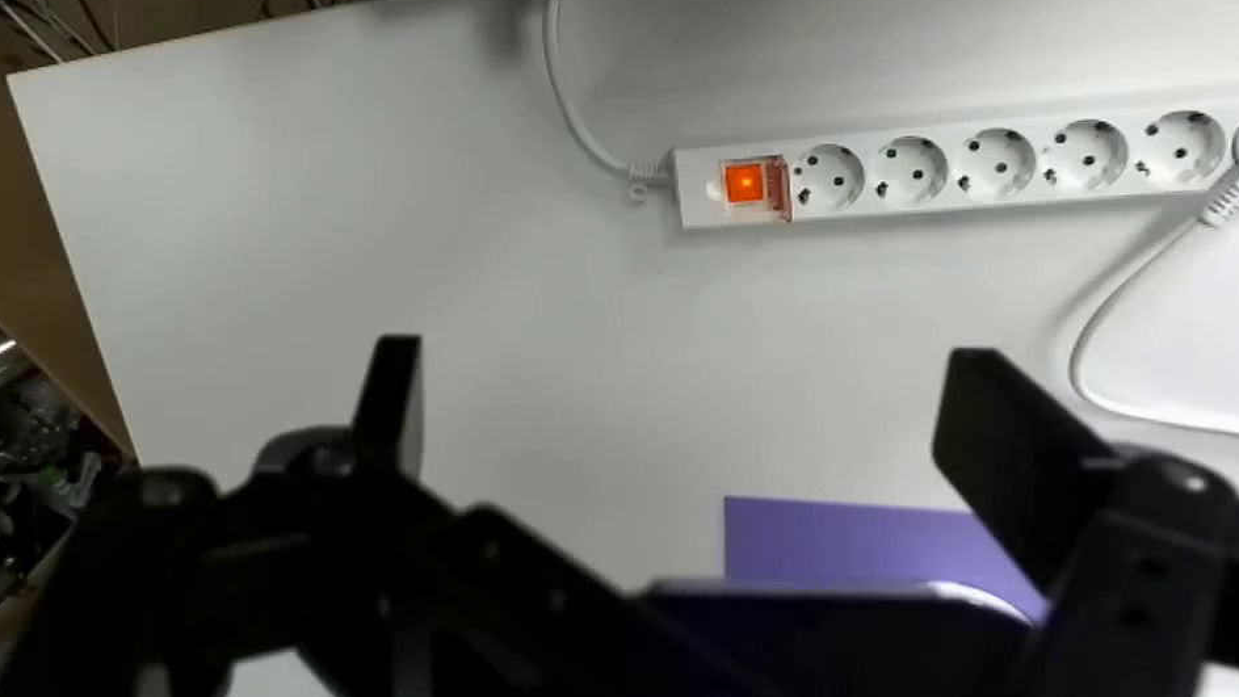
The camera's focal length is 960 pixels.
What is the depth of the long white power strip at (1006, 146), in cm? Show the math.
True span ≈ 5.0 cm
Endpoints: (1004, 115), (1011, 205)
Span in pixels = sqrt((1011 - 1004)^2 + (205 - 115)^2) = 90 px
Distance = focal length * true span / span in pixels = 960 * 5.0 / 90 = 53.3 cm
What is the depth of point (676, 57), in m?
0.57
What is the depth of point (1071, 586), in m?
0.09
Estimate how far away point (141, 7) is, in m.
1.52
